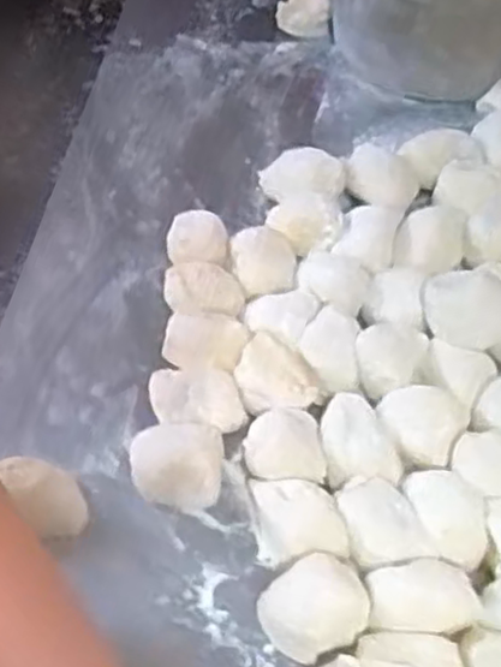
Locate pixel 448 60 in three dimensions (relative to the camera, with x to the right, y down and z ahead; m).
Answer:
(0.150, -0.205, 0.665)

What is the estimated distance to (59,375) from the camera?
0.565 meters

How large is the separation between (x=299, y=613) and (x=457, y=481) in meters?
0.116

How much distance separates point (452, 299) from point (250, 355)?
5.06 inches

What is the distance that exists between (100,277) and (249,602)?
10.39 inches

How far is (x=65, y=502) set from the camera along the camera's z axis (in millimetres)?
488

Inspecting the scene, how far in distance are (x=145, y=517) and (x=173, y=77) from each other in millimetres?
419

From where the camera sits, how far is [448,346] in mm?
523

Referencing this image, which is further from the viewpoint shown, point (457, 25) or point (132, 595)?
point (457, 25)

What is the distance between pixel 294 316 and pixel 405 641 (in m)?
0.212

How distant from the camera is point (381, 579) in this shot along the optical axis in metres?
0.441

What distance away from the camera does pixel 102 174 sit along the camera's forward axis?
0.679 metres

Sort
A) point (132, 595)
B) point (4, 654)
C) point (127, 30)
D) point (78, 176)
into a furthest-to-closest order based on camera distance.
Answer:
1. point (127, 30)
2. point (78, 176)
3. point (132, 595)
4. point (4, 654)

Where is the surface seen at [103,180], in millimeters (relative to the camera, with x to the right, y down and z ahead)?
(-116, -119, 673)

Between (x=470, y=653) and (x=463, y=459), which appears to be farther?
(x=463, y=459)

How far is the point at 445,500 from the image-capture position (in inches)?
18.20

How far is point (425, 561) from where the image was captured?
0.440 metres

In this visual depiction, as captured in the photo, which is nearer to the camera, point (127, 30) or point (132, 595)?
point (132, 595)

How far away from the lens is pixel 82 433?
537mm

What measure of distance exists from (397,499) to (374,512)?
0.015 m

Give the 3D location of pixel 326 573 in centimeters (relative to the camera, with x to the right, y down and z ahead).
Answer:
(3.8, 12.2, 42.6)

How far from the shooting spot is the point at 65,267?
2.026 feet

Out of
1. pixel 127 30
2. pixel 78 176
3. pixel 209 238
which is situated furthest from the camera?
pixel 127 30
